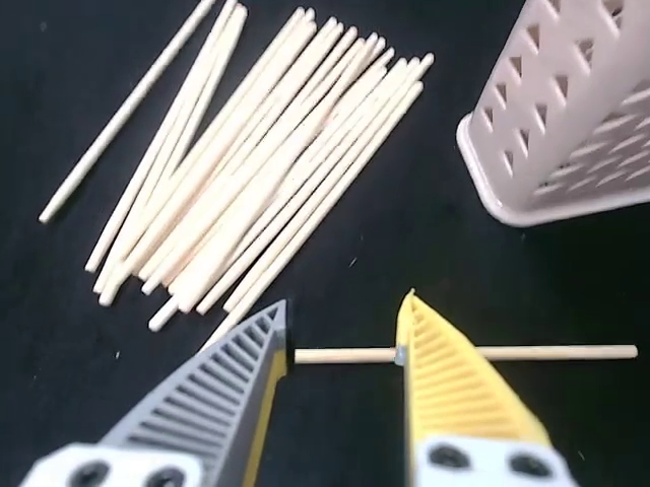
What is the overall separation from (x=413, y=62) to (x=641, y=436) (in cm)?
22.2

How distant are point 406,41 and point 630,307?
0.633 feet

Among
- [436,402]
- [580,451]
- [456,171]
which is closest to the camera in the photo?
[436,402]

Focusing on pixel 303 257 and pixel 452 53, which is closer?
pixel 303 257

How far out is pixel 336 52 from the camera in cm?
27.8

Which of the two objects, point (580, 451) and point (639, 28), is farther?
point (580, 451)

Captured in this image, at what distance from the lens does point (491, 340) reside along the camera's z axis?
0.213 m

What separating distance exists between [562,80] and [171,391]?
0.559 feet

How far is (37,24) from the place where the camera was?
0.282 metres

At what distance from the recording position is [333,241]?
23.1 cm

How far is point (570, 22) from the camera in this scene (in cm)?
16.2

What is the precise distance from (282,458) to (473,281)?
0.390 ft

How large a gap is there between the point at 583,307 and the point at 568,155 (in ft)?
0.260

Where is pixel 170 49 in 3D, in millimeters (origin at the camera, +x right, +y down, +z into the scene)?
(-85, -111, 275)

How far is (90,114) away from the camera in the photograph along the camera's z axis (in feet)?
0.843

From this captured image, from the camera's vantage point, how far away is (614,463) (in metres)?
0.193

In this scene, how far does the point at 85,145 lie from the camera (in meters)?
0.249

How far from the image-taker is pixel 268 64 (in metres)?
0.272

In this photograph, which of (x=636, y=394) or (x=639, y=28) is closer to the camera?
(x=639, y=28)

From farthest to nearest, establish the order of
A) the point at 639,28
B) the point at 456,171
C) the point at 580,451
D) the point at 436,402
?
the point at 456,171, the point at 580,451, the point at 639,28, the point at 436,402

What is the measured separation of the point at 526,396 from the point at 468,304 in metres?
0.046

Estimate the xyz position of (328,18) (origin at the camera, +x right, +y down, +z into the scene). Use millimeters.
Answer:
(9, -138, 292)

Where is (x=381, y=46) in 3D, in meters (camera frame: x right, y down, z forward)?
(0.041, -0.116, 0.280)
